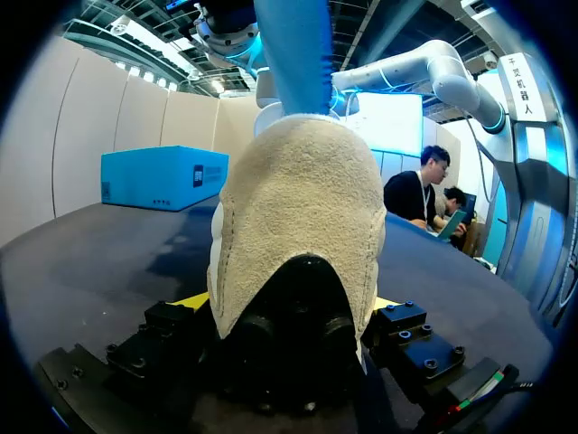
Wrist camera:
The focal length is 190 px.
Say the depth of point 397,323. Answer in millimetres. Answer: approximately 60 millimetres
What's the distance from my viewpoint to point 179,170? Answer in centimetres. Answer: approximately 35 centimetres
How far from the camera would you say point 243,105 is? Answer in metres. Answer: approximately 2.27 metres
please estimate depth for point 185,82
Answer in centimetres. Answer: approximately 413 centimetres
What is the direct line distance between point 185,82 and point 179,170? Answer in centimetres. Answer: approximately 636 centimetres
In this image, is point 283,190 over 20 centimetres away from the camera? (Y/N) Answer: N
